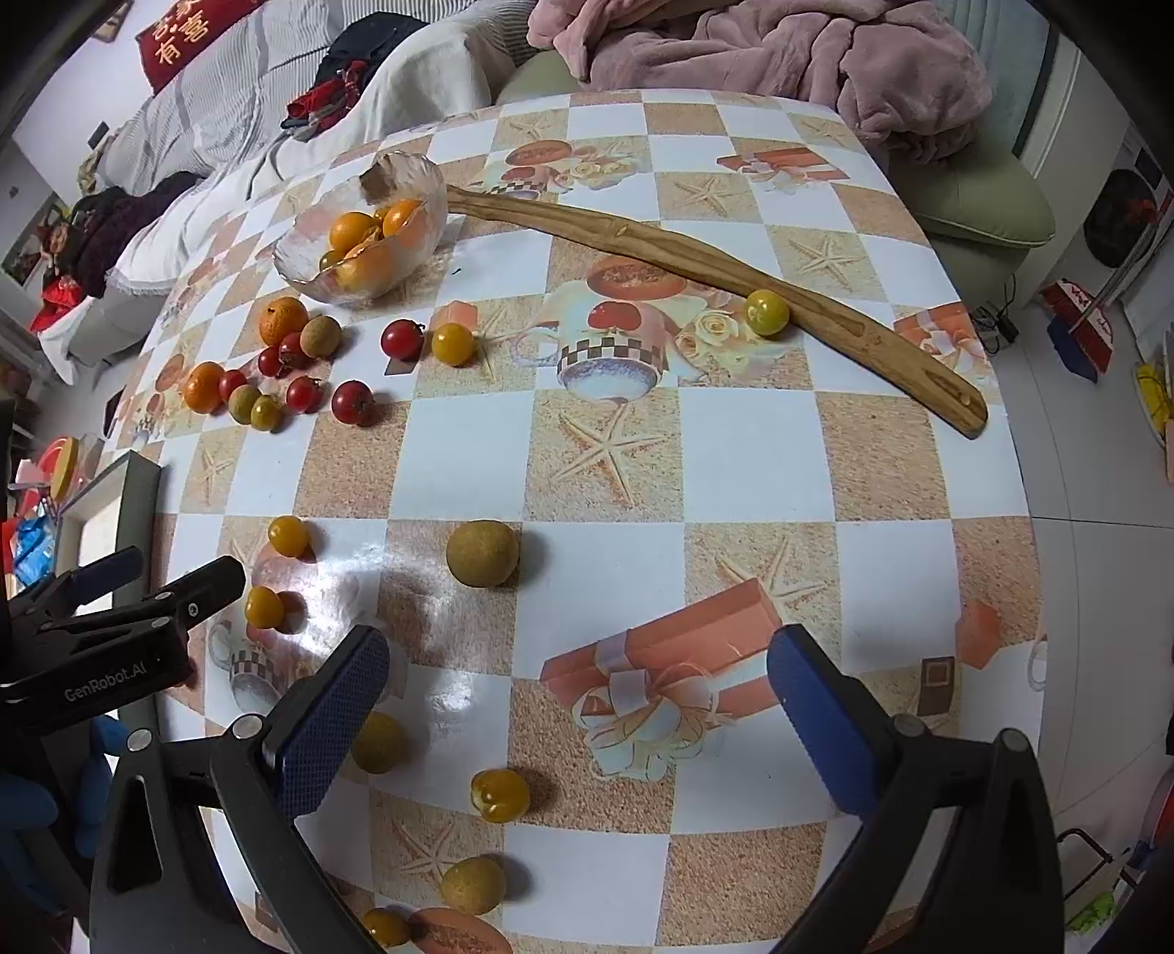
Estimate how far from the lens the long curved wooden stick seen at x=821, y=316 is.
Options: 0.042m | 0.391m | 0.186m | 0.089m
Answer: 0.186m
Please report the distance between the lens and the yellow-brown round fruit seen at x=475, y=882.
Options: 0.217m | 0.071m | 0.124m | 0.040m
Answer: 0.124m
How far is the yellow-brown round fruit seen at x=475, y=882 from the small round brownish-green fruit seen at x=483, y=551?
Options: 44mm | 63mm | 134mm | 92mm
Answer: 134mm
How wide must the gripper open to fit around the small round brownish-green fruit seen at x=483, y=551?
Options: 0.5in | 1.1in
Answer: 1.1in
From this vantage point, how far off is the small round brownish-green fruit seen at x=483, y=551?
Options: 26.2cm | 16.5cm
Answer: 16.5cm
